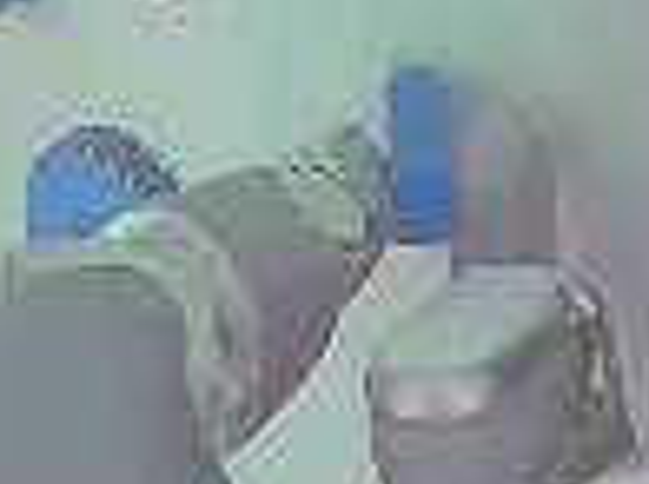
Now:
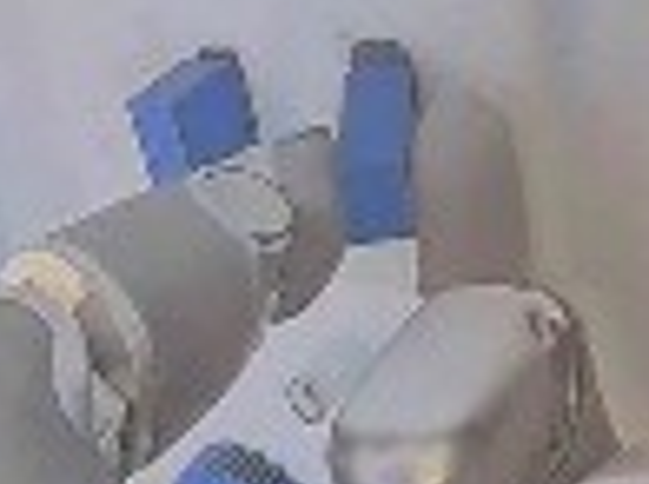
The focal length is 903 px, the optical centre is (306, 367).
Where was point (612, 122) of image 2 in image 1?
out of view
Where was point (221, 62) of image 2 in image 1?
out of view
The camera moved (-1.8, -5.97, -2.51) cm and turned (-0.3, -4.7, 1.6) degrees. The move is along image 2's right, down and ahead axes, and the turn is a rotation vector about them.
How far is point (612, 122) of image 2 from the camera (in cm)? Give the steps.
Same point in image 1: out of view, so can't triangulate
Estimated depth ≈ 12.1 cm
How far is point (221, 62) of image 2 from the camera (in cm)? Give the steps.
Same point in image 1: out of view, so can't triangulate
Estimated depth ≈ 14.9 cm
